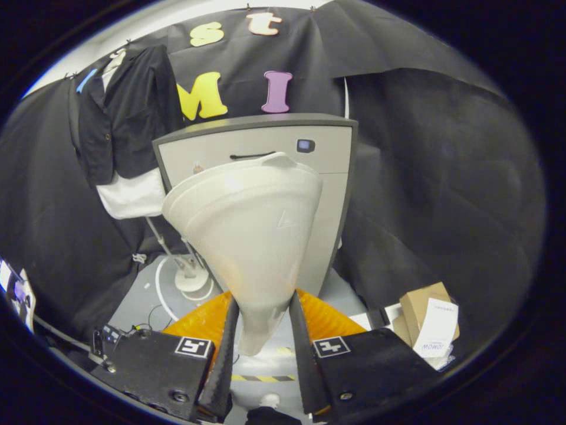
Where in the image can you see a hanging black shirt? x=127, y=124
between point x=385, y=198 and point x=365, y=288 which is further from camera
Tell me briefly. Farther: point x=365, y=288
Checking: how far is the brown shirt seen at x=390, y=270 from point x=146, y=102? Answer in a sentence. I can't find the brown shirt in this picture.
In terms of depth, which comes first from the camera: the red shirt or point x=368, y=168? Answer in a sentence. There isn't a red shirt in this view.
